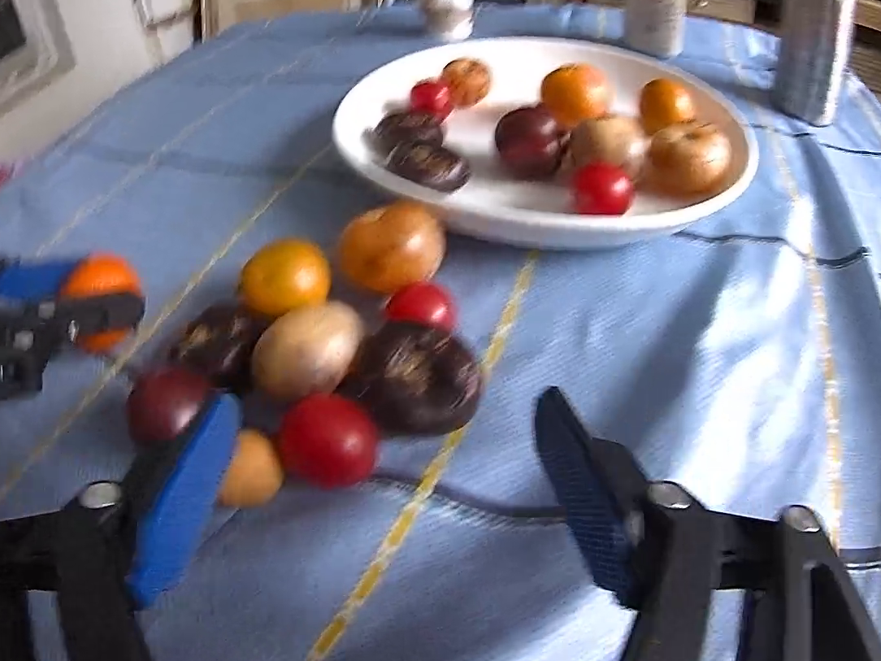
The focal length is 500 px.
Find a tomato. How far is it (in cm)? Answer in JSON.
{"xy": [327, 440], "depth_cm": 14.6}
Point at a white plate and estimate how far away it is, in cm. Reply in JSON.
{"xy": [571, 230], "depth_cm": 18.9}
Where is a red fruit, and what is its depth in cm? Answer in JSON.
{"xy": [603, 190], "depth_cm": 21.2}
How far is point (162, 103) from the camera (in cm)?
48.3
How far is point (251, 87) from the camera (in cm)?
47.3
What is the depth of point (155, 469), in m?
0.08
